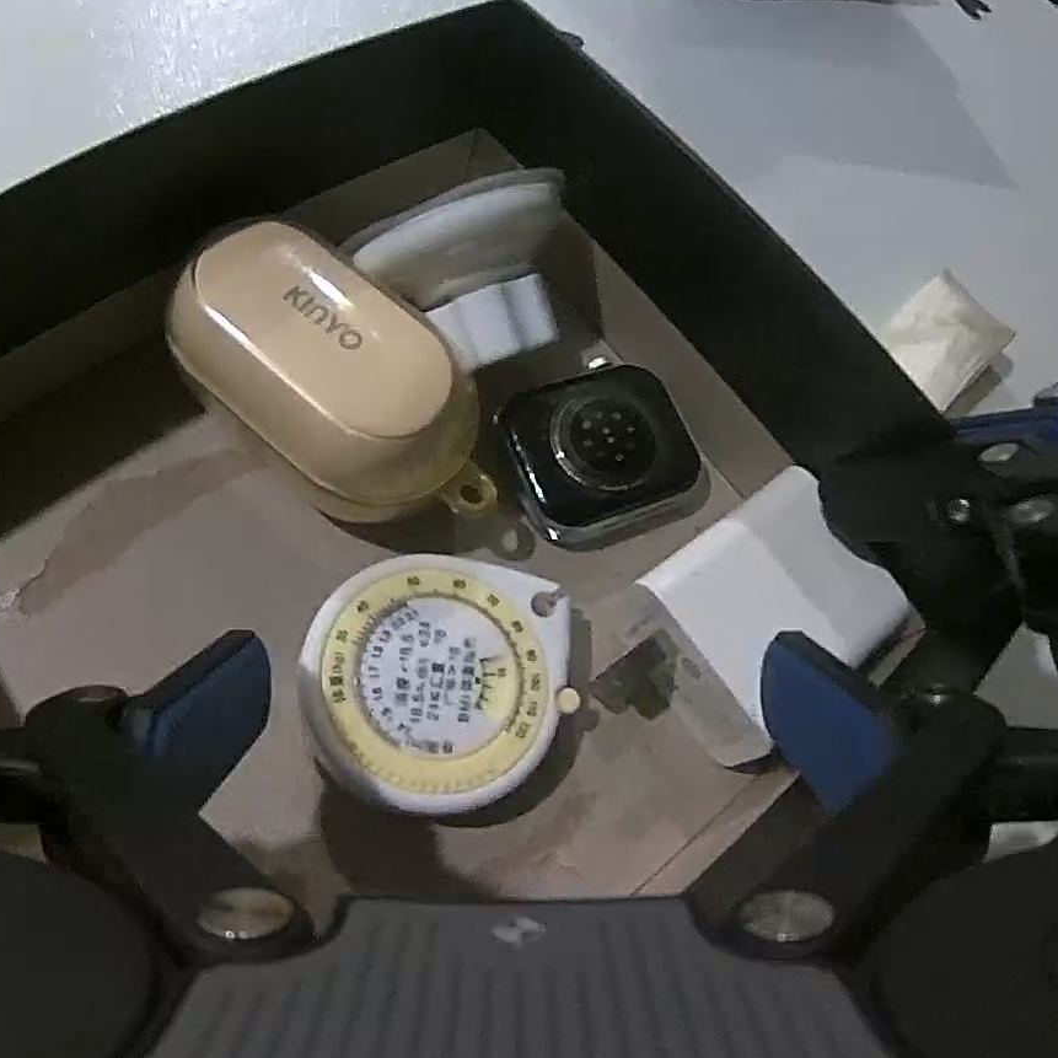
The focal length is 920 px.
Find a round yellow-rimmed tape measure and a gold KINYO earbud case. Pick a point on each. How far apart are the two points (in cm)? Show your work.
Round yellow-rimmed tape measure: pixel (436, 681), depth ~ 17.2 cm
Gold KINYO earbud case: pixel (320, 374), depth ~ 17.4 cm
Difference in the image plane ~ 6.3 cm
Depth difference = 17.4 - 17.2 = 0.2 cm
Total distance = sqrt(difference in the image plane**2 + depth difference**2) = sqrt(6.3**2 + 0.2**2) = 6.3 cm
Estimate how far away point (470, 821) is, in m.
0.18
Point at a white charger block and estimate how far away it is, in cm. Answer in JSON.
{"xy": [763, 595], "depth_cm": 18.3}
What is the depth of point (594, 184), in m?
0.21
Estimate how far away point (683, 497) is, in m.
0.21
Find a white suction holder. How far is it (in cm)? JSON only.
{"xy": [467, 251], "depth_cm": 19.4}
